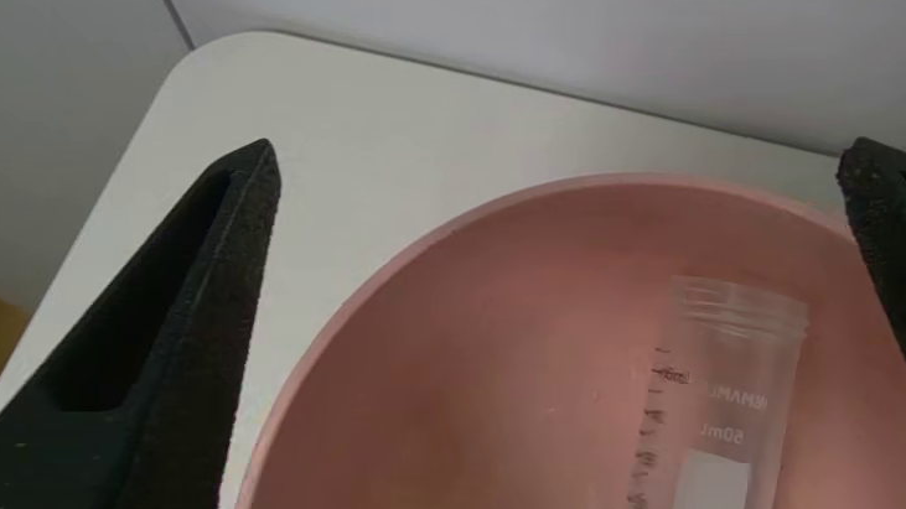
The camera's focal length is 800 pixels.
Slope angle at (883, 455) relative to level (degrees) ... 66
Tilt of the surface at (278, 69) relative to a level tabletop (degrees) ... 0
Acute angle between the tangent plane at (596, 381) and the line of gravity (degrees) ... 48
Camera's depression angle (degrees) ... 68
